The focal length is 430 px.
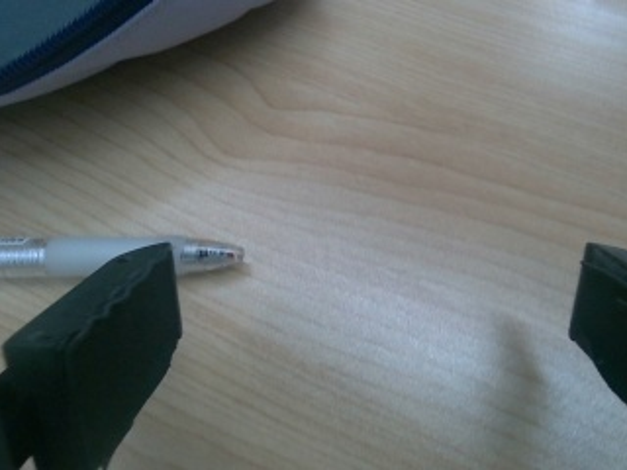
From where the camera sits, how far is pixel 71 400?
0.058 metres

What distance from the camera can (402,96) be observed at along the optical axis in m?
0.152

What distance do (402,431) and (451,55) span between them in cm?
13.3

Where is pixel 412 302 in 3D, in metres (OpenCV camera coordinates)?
(0.028, 0.019, 0.118)

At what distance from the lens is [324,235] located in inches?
5.08

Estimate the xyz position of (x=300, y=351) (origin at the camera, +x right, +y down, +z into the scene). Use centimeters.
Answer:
(-0.3, 3.1, 11.4)

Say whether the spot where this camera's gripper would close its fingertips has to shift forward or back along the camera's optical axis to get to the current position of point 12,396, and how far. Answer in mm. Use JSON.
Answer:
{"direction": "back", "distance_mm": 55}

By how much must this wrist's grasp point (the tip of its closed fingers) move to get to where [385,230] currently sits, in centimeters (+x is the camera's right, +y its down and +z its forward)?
(0.7, -0.8, 1.7)

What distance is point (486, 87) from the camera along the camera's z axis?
0.151 metres

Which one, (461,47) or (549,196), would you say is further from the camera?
(461,47)

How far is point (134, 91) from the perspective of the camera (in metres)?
0.163

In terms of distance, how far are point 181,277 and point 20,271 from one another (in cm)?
4.4

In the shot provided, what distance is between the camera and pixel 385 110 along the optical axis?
150mm

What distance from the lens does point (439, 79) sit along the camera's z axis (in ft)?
0.506

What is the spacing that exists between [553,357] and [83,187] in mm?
152

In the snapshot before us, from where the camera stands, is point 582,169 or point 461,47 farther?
point 461,47

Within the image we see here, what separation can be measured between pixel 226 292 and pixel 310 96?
0.255ft

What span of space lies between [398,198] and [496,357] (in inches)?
2.12

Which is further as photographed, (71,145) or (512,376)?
(71,145)

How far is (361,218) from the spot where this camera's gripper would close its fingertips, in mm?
22

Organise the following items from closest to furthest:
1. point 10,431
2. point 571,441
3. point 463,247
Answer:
1. point 10,431
2. point 571,441
3. point 463,247

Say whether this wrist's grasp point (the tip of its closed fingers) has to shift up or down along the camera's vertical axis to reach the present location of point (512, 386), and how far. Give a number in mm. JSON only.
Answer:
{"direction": "down", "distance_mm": 32}

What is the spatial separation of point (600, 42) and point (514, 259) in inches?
4.06

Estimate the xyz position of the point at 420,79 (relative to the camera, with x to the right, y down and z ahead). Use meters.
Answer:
(0.040, -0.058, 0.155)

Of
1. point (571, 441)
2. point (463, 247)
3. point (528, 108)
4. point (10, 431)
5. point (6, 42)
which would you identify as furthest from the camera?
point (6, 42)

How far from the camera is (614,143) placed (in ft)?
0.443

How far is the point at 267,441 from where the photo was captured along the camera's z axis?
0.346 feet
